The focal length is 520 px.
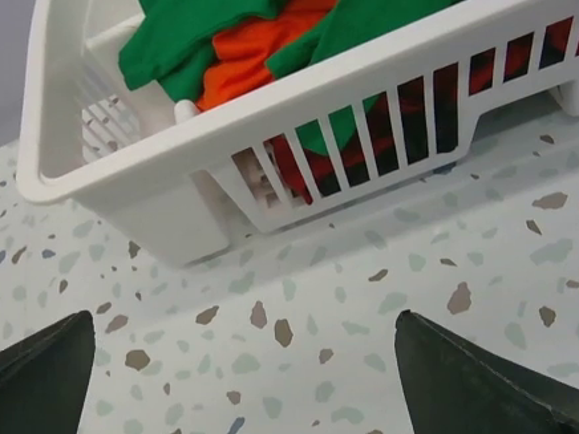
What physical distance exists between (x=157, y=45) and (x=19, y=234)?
222 mm

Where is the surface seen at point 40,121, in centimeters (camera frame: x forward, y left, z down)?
(31.2, 15.2, -5.8)

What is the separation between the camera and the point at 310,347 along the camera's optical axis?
34.0 cm

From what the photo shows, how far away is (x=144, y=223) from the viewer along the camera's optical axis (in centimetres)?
33.0

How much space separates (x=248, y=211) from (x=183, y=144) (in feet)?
0.32

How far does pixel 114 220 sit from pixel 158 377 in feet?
0.39

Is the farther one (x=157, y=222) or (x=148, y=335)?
(x=148, y=335)

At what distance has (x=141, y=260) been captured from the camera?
1.369 ft

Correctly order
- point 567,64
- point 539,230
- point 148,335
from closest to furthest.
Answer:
1. point 567,64
2. point 539,230
3. point 148,335

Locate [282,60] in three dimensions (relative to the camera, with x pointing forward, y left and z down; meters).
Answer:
(0.318, 0.005, -0.092)

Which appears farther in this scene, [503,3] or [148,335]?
[148,335]

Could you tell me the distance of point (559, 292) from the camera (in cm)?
31.8

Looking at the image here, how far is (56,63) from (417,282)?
29.1cm

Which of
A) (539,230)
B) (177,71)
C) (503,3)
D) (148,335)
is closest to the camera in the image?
(503,3)

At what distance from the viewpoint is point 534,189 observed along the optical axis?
1.176 feet

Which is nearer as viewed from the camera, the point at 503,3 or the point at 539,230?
the point at 503,3

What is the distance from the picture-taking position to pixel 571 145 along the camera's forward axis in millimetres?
368

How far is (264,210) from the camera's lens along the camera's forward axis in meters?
0.36

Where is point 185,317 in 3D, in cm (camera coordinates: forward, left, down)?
(37.8, 7.7, 7.5)

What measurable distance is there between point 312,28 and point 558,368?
240 mm

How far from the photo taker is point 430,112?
31.5 cm

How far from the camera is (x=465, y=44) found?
272 mm

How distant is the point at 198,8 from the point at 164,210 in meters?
0.15
